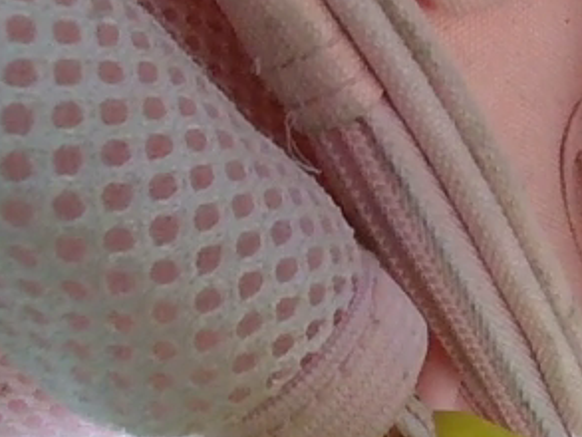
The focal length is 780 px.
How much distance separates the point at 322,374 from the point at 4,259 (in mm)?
28

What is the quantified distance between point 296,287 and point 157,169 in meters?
0.016

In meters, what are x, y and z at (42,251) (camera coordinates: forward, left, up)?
(0.064, 0.019, -0.002)

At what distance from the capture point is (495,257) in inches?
3.55

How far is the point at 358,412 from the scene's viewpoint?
7.1cm

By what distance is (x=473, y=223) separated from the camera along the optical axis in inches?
3.48

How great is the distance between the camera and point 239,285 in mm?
68

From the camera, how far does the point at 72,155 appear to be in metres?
0.062

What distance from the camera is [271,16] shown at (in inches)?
3.13

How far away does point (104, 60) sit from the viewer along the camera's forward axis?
6.3 cm

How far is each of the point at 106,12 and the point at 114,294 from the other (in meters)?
0.023

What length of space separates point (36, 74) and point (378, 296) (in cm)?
3.6

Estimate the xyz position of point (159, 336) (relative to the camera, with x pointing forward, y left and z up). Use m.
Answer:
(0.068, 0.011, -0.010)

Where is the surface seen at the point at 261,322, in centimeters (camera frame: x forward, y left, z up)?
(6.9, 0.2, -0.9)

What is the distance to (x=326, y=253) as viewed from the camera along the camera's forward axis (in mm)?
73

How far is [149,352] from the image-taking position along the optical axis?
0.225ft

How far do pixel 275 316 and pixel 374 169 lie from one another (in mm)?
23

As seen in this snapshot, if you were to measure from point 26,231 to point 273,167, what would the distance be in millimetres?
21
